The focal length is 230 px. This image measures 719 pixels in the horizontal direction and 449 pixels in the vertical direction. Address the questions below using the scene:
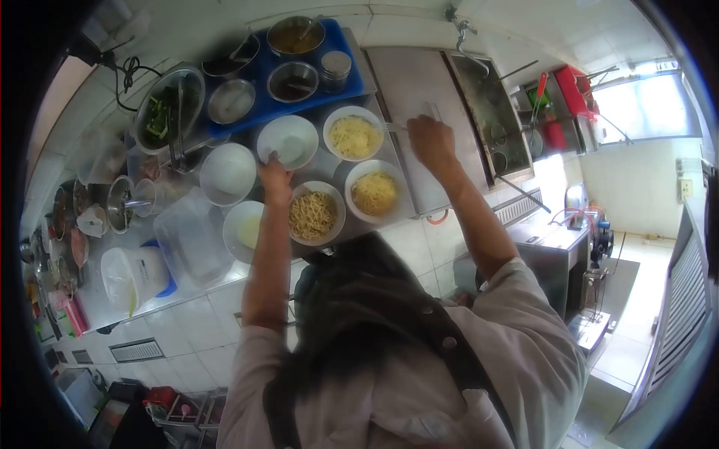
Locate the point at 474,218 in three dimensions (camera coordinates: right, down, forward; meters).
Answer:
(0.179, -0.014, 0.376)

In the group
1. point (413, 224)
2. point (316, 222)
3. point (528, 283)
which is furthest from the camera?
point (413, 224)

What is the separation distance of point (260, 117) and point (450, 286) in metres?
1.753

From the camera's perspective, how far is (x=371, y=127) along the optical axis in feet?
1.860

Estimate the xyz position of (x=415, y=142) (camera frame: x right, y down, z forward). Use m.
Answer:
(0.080, -0.157, 0.401)

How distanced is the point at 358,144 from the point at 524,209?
2272mm

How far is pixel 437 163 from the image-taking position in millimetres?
383

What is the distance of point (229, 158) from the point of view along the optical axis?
467 millimetres

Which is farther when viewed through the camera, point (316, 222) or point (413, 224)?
point (413, 224)

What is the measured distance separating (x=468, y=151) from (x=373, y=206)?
42.9cm

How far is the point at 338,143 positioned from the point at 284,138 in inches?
5.70

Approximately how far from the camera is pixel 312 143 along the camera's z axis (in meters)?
0.553

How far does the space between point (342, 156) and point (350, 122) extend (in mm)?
93

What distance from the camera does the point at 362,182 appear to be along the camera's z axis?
0.575 m

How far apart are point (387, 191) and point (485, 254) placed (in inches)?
12.01

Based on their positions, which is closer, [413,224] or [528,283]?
[528,283]

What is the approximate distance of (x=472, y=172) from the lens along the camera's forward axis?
74.7 centimetres

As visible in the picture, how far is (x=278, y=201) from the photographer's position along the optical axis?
1.351 feet

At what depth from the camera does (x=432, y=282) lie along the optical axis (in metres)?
1.735

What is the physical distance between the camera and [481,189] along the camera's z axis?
0.752m

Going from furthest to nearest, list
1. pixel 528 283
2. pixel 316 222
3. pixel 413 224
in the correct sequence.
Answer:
pixel 413 224 → pixel 316 222 → pixel 528 283

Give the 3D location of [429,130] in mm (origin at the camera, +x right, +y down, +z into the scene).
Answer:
(106, -180, 391)

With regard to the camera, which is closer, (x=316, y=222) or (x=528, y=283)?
(x=528, y=283)
